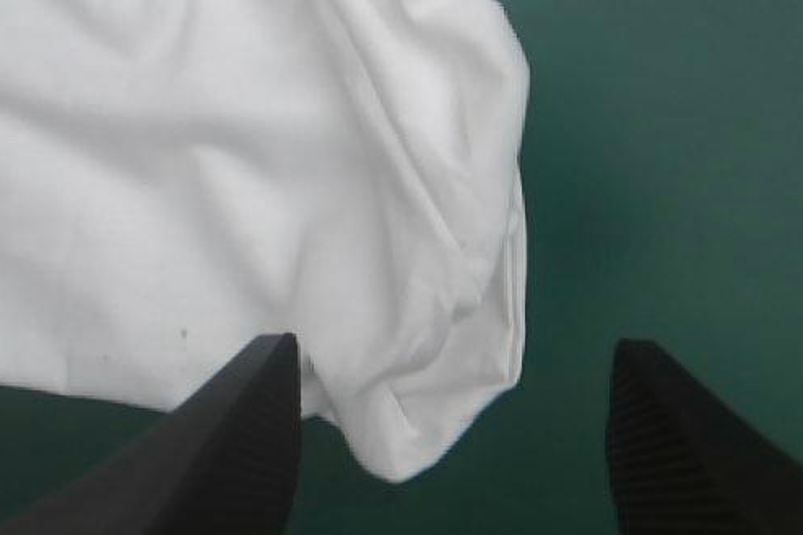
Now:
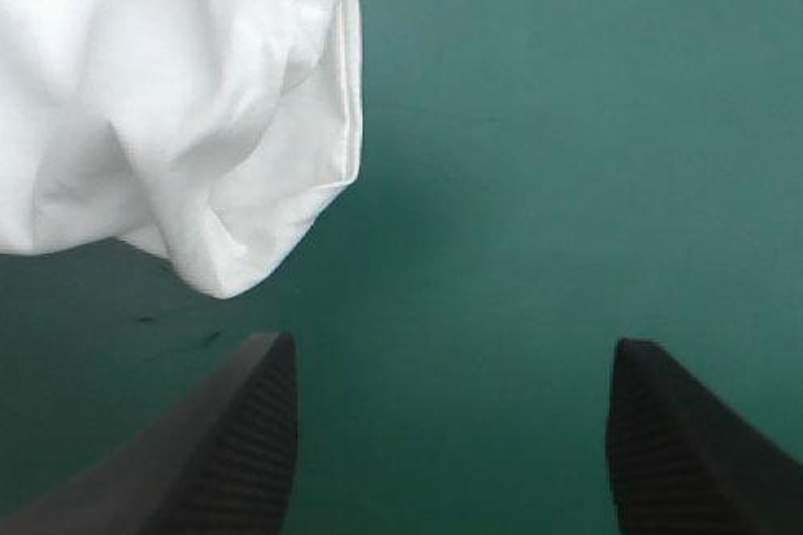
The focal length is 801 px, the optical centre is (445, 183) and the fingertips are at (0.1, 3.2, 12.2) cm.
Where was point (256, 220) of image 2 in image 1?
[428, 409]
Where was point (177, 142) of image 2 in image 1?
[359, 380]
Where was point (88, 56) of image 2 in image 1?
[299, 272]
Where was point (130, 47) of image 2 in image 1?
[330, 275]
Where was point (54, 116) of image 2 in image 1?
[272, 318]
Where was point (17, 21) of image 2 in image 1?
[246, 243]
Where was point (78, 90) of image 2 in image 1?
[291, 300]
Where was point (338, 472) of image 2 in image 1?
out of view
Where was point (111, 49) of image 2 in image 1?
[315, 273]
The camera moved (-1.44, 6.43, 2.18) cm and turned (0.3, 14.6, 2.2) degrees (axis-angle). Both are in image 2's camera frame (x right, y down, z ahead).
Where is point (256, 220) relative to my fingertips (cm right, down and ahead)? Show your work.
Same point in image 1: (428, 409)
Lens distortion: small
With the camera's turn undone = (428, 409) rotated by (-0.3, -14.6, -2.2) degrees = (227, 427)
Parallax in y = 427 - 220 = 207 px
Pixels from centre = 427 - 183 = 244 px
Depth = (focal length * move down - pixels from centre * move ahead) / parallax = (801 * 6.43 - 244 * 2.18) / 207 = (5150.43 - 531.92) / 207 = 4618.51 / 207 = 22.3 cm
Right of the camera = (x - centre x) * depth / focal length = (256 - 445) * 22.3 / 801 = -5.3 cm
Down from the camera = (y - centre y) * depth / focal length = (220 - 183) * 22.3 / 801 = 1.0 cm
Offset = (right, down, depth) - fingertips = (-5.3, 1.0, 22.3) - (0.1, 3.2, 12.2) = (-5.4, -2.2, 10.1) cm
Between the fingers? no
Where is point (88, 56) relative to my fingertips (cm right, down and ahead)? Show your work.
Same point in image 1: (299, 272)
Lens distortion: small
With the camera's turn undone = (299, 272) rotated by (-0.3, -14.6, -2.2) degrees = (77, 294)
Parallax in y = 294 - 56 = 238 px
Pixels from centre = 294 - 183 = 111 px
Depth = (focal length * move down - pixels from centre * move ahead) / parallax = (801 * 6.43 - 111 * 2.18) / 238 = (5150.43 - 241.98) / 238 = 4908.45 / 238 = 20.6 cm
Right of the camera = (x - centre x) * depth / focal length = (88 - 445) * 20.6 / 801 = -9.2 cm
Down from the camera = (y - centre y) * depth / focal length = (56 - 183) * 20.6 / 801 = -3.3 cm
Offset = (right, down, depth) - fingertips = (-9.2, -3.3, 20.6) - (0.1, 3.2, 12.2) = (-9.3, -6.5, 8.4) cm
Between the fingers? no
